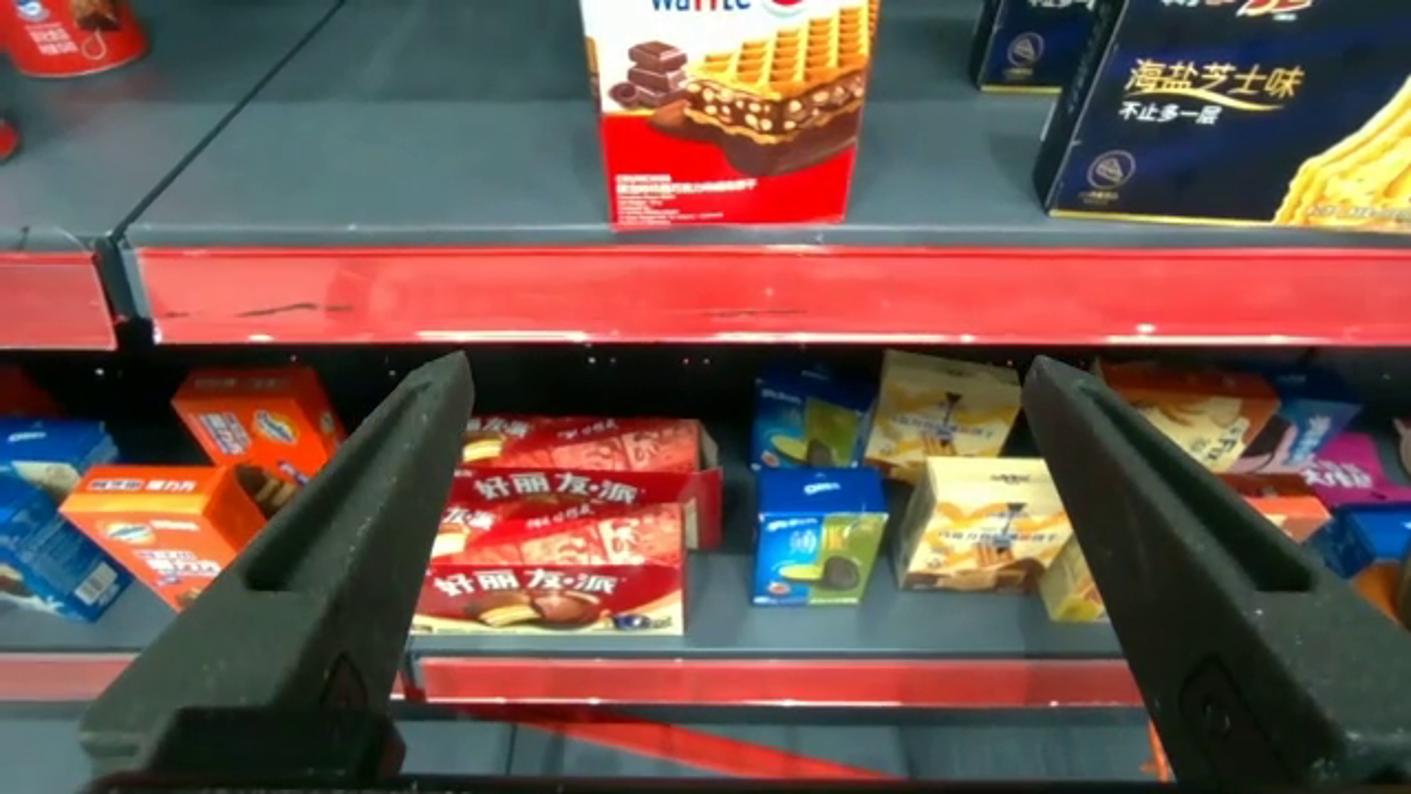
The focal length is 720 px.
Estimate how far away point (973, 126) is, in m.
0.321
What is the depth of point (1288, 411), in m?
0.537
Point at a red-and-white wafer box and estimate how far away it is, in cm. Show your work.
Location: (726, 109)
Endpoints: (600, 114), (860, 114)
Apparent span = 860 − 600 = 260 px
Real span ≈ 8.5 cm
Distance from the camera = focal length × real span / apparent span = 720 × 8.5 / 260 = 23.5 cm
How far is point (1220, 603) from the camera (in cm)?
7.8
